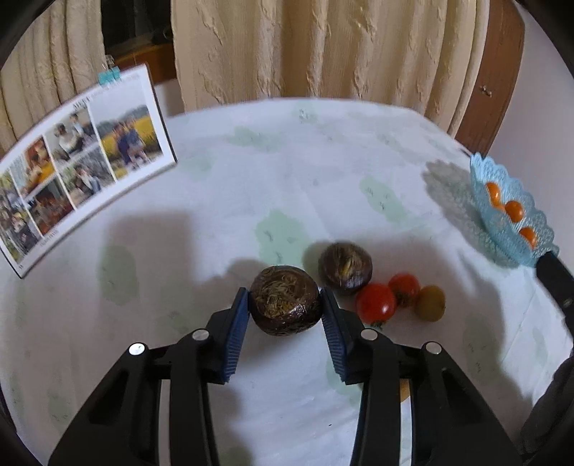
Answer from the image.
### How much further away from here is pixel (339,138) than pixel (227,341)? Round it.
approx. 9 in

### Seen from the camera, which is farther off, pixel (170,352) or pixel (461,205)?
pixel (461,205)

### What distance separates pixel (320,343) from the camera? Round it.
approx. 5 in

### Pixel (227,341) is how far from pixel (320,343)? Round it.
approx. 3 in

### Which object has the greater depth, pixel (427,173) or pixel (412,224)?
pixel (427,173)

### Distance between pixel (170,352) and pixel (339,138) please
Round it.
approx. 13 in

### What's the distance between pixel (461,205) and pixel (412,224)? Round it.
approx. 5 in

